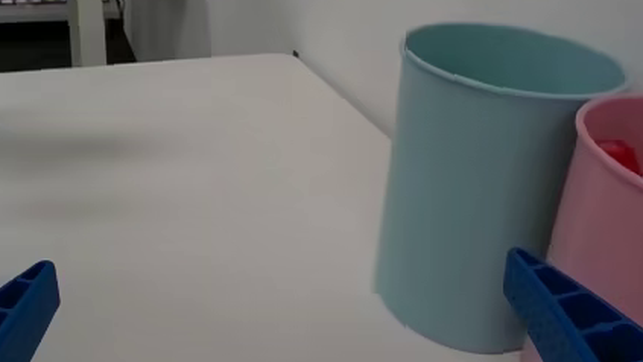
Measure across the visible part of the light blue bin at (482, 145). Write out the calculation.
Actual size ≈ 26.4 cm
Opposite edges: (408, 324), (528, 31)
Size in pixels = sqrt((528 - 408)^2 + (324 - 31)^2) = 317 px
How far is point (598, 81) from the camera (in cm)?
45.5
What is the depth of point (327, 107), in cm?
87.8
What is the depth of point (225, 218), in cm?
60.9
